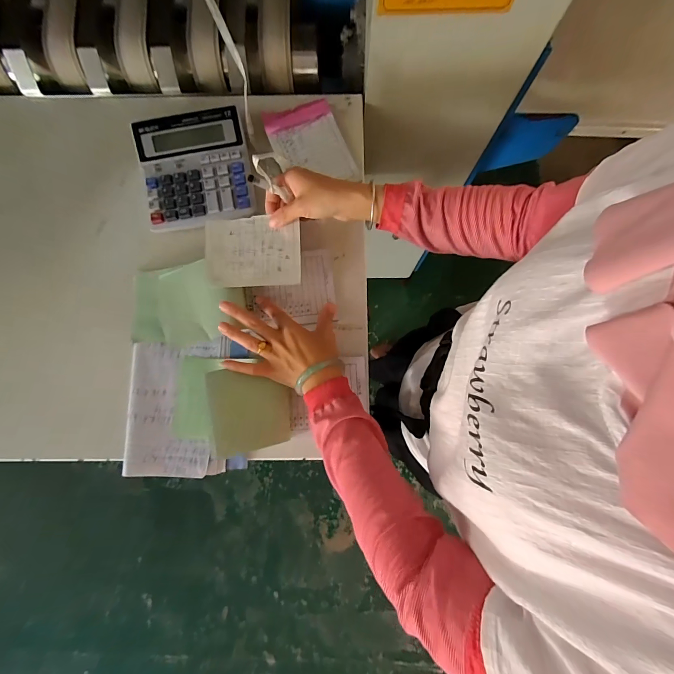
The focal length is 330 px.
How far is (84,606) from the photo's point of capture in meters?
1.138

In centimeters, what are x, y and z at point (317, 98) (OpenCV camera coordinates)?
(-3.0, -37.7, 52.7)

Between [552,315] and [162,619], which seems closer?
[552,315]

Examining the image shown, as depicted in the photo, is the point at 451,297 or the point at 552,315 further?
the point at 451,297

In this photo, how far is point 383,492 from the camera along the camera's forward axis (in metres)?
0.324

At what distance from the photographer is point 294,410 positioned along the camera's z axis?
451mm

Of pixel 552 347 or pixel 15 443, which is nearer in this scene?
pixel 552 347

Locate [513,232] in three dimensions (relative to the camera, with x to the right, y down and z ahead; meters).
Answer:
(0.203, -0.119, 0.382)

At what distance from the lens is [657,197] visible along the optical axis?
0.173 metres

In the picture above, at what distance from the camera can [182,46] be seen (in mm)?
543

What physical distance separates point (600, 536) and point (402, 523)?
179mm

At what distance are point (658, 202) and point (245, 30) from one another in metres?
0.613

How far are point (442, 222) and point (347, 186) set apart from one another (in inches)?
4.77

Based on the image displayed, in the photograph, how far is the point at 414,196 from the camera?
1.259 feet

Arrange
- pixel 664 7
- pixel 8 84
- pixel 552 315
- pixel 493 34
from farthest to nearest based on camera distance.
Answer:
pixel 664 7 > pixel 8 84 > pixel 493 34 > pixel 552 315

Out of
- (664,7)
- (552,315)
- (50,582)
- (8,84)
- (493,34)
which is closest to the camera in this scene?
(552,315)

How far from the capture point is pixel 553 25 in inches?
16.89

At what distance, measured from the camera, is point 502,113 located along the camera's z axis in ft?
1.849

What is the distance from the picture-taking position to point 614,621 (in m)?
0.152

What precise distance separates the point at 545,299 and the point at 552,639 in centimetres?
19.1

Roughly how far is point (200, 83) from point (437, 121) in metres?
0.398

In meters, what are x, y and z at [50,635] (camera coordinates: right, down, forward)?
(-0.966, 1.004, 1.125)

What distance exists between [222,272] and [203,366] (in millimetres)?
133
